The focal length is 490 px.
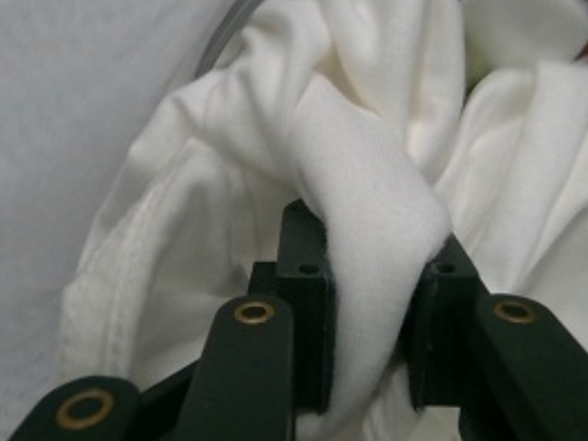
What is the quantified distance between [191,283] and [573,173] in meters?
0.09

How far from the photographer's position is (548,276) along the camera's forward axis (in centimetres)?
10.0

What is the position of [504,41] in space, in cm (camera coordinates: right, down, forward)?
(5.3, -4.5, 12.0)

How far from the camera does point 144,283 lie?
0.10 m

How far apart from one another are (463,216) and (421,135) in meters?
0.02

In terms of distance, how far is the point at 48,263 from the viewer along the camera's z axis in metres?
0.17

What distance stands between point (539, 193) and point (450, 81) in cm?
2.9

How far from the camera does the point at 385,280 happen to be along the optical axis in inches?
3.15

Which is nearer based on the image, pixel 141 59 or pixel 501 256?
pixel 501 256

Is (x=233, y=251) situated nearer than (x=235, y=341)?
No

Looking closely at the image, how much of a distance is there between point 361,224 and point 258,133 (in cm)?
3.2

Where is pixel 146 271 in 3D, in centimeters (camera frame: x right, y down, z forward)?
(-2.9, 1.0, 9.8)

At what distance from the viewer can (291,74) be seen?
0.317 ft

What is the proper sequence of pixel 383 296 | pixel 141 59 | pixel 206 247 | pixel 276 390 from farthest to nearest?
pixel 141 59
pixel 206 247
pixel 383 296
pixel 276 390

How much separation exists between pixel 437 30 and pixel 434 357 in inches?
2.58

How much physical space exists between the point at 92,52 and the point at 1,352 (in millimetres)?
169

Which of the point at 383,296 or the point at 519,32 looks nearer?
the point at 383,296

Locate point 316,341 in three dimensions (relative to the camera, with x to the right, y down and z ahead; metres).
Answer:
(0.004, 0.020, 0.079)

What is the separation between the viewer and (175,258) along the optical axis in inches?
4.03

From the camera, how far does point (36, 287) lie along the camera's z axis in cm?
16.8

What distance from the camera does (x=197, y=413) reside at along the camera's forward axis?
0.05 m

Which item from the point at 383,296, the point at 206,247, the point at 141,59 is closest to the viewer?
the point at 383,296

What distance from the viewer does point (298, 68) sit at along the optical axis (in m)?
0.10
